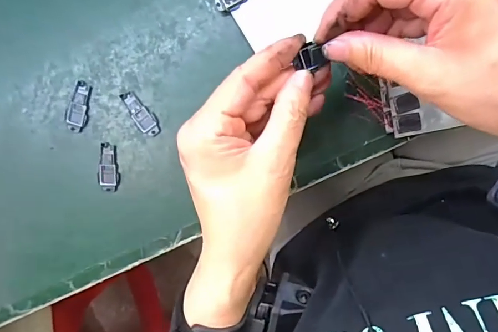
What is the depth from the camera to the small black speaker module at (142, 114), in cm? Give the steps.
Edges: (128, 91), (154, 135)
Real span parallel to the image plane ≈ 4.1 cm
Span in pixels = sqrt((154 - 128)^2 + (135 - 91)^2) = 51 px
Focal length ≈ 390 px
Depth = focal length * real span / span in pixels = 390 * 4.1 / 51 = 31.4 cm
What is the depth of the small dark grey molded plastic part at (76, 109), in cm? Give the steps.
Edges: (87, 83), (71, 130)
Real span parallel to the image plane ≈ 4.0 cm
Span in pixels = sqrt((87 - 71)^2 + (130 - 83)^2) = 50 px
Depth = focal length * real span / span in pixels = 390 * 4.0 / 50 = 31.2 cm
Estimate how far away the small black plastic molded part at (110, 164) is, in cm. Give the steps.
Edges: (109, 143), (108, 191)
Real span parallel to the image plane ≈ 3.9 cm
Span in pixels = sqrt((109 - 108)^2 + (191 - 143)^2) = 48 px
Depth = focal length * real span / span in pixels = 390 * 3.9 / 48 = 31.7 cm
